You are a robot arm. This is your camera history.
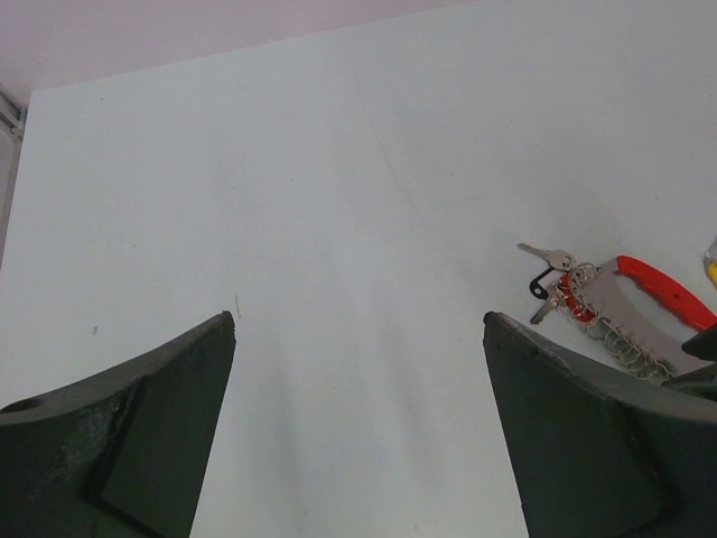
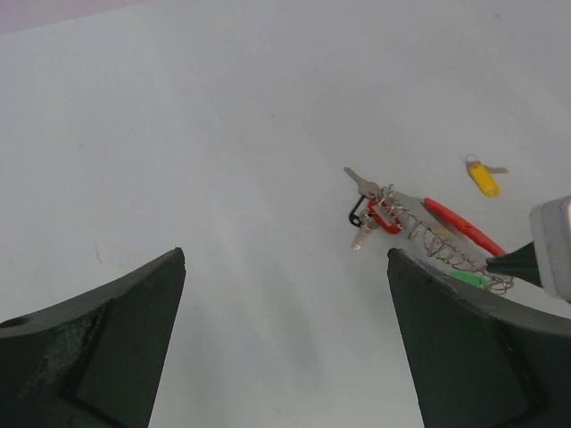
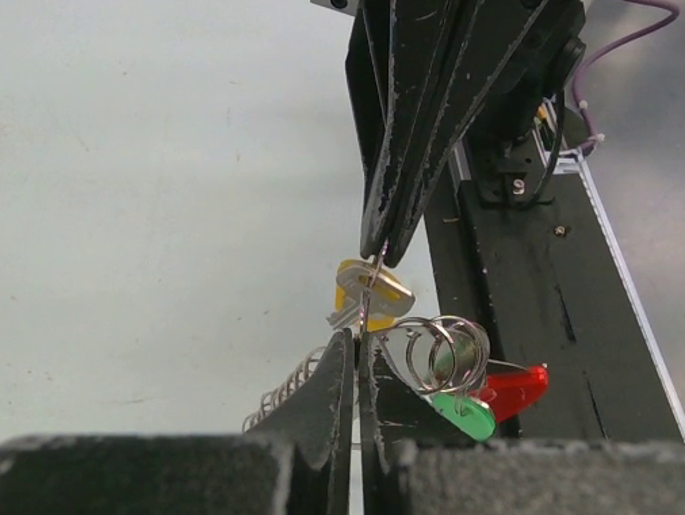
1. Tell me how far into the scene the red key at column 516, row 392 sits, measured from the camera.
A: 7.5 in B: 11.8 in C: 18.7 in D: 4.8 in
A
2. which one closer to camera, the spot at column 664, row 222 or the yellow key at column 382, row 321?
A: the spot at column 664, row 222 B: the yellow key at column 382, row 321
B
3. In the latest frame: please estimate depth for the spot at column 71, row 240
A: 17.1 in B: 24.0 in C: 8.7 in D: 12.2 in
A
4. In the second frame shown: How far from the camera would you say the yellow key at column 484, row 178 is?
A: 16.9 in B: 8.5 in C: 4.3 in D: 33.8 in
A
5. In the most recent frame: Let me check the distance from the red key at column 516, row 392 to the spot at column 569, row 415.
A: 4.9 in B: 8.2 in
B
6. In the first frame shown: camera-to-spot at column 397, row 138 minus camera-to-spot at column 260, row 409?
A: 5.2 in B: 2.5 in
A
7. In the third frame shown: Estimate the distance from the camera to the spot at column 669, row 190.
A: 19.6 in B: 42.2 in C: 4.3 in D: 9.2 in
A
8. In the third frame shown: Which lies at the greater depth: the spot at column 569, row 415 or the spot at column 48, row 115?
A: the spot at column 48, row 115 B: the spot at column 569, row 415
A
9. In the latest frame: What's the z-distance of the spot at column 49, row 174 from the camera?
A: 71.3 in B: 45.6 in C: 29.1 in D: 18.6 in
D
